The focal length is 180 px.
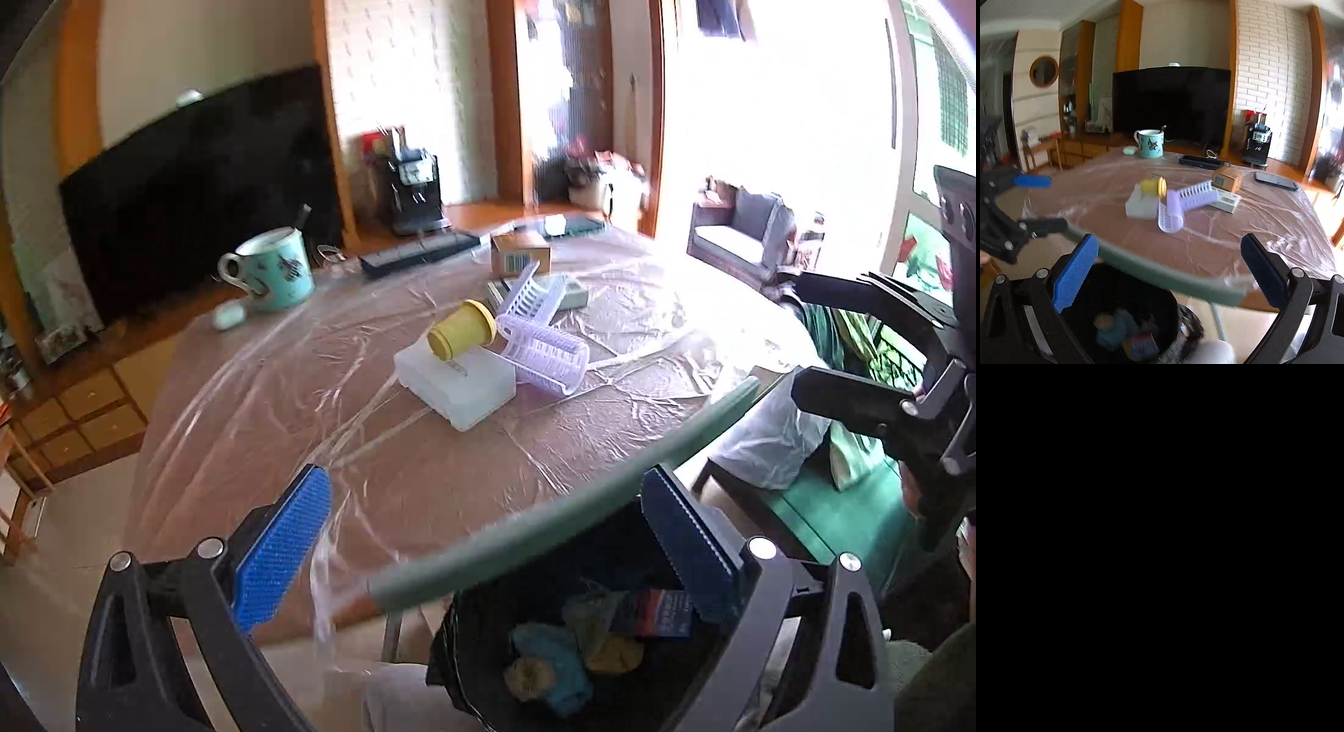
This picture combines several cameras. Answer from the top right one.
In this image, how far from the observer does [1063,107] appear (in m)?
2.368

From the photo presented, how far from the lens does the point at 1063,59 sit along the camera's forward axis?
2.019m

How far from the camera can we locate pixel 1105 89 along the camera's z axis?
2.152 m

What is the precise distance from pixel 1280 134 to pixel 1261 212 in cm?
163.4

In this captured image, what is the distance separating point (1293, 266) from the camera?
0.189m

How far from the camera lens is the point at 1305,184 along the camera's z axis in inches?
42.26

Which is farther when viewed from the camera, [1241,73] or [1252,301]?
[1241,73]

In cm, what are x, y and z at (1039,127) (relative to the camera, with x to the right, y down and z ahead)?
(-189.8, -85.2, 214.2)

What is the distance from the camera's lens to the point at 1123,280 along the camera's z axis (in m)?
0.318

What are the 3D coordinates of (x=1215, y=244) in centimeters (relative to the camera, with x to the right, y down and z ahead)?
(8.1, 9.6, 24.8)

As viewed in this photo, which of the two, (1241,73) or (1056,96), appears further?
(1056,96)

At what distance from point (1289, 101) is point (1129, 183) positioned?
5.900 feet

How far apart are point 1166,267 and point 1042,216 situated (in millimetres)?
266

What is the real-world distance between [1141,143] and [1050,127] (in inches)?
102.39

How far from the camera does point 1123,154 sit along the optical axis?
24.09 inches

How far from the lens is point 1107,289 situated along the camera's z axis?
32.5 cm

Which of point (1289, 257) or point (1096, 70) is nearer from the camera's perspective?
point (1289, 257)

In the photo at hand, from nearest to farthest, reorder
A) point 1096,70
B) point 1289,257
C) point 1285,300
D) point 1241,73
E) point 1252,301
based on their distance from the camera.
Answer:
1. point 1285,300
2. point 1252,301
3. point 1289,257
4. point 1241,73
5. point 1096,70

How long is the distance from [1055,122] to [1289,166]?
3289mm

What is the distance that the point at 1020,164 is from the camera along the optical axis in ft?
6.582

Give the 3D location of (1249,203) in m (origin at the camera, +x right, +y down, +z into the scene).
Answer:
(0.190, 0.047, 0.347)

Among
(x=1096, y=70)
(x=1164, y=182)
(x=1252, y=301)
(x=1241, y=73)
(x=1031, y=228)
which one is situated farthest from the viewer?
(x=1096, y=70)

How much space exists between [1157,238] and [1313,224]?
0.339m
